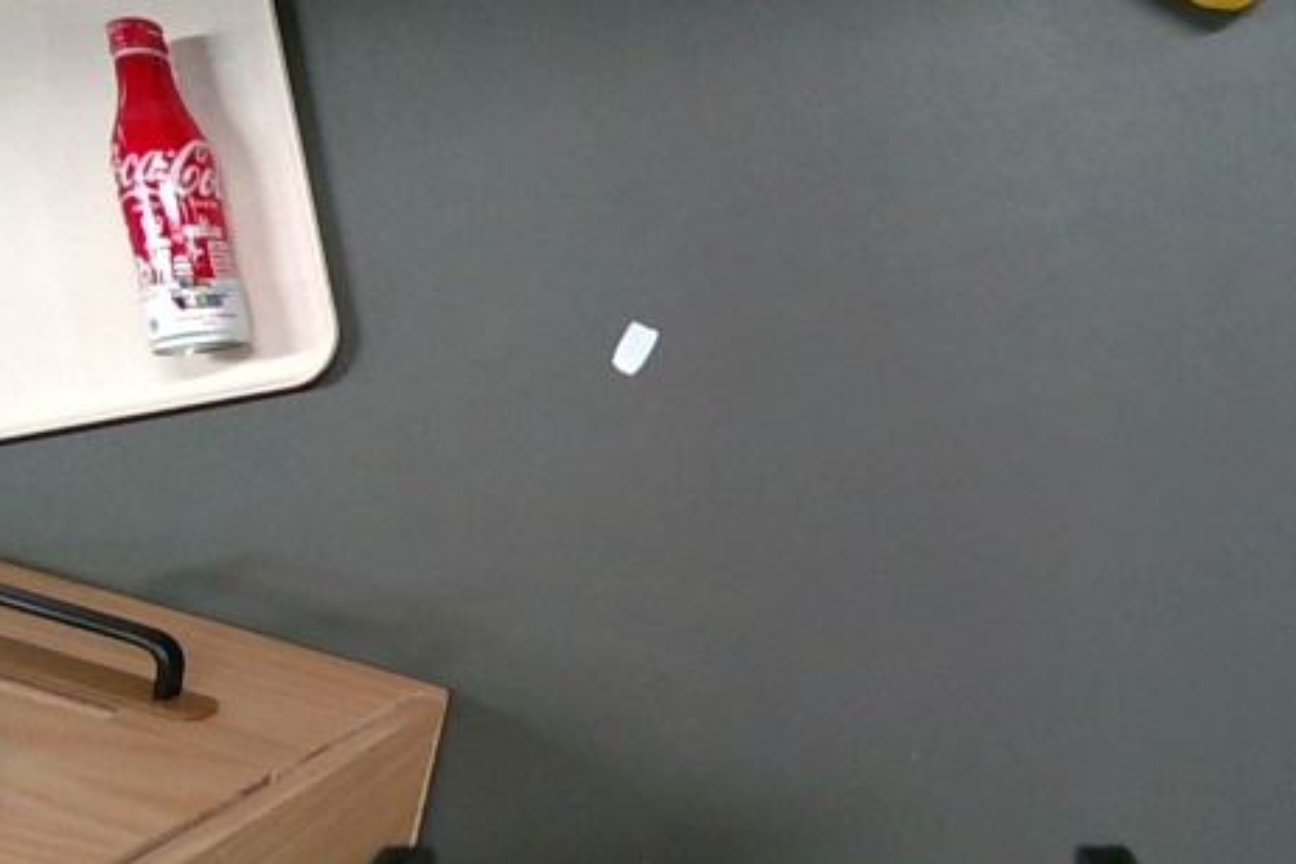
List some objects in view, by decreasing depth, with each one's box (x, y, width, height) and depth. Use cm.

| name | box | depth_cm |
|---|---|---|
| small white eraser | [612, 323, 47, 53] | 63.8 |
| red coca-cola bottle | [107, 17, 145, 336] | 60.8 |

